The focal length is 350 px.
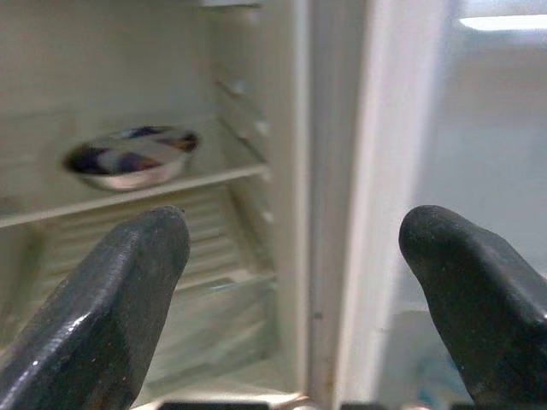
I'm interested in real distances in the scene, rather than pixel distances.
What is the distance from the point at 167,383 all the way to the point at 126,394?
58.8cm

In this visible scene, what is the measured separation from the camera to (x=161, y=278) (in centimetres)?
8.2

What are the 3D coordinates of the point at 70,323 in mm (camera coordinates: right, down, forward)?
(-32, 19, 55)

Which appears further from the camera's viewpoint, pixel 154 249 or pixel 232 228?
pixel 232 228

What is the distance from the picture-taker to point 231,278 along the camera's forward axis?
50.0 centimetres

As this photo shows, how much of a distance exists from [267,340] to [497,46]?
0.564 m

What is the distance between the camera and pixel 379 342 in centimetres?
31.2

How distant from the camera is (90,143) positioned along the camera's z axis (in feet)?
1.504

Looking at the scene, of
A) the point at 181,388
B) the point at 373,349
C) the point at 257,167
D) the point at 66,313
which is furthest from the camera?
the point at 181,388

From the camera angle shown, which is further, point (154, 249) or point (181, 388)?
point (181, 388)

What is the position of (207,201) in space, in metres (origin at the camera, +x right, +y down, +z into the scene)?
(-0.123, -0.007, 0.644)

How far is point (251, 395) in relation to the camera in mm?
581

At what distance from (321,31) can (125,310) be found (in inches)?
10.53

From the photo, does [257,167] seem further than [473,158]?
Yes

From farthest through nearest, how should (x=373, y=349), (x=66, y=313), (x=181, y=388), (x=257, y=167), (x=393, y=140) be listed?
(x=181, y=388) > (x=257, y=167) > (x=373, y=349) > (x=393, y=140) > (x=66, y=313)

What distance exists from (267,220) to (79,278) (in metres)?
0.442

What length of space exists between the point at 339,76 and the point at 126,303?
240 millimetres

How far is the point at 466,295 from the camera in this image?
0.241ft

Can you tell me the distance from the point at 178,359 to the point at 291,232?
0.299 m

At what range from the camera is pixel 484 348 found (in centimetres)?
6.9

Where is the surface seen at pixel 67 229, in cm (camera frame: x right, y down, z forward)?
(-34.1, 4.1, 57.7)

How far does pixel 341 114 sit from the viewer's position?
27.1cm

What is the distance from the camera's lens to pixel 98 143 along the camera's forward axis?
0.455 m
